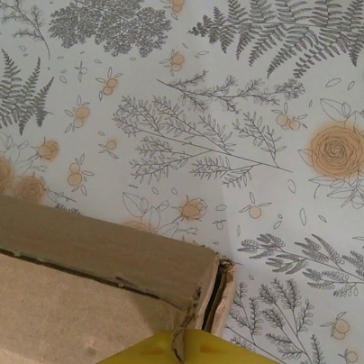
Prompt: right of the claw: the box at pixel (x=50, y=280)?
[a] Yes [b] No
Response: b

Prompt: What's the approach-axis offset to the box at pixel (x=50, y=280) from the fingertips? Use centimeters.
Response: 2.3 cm

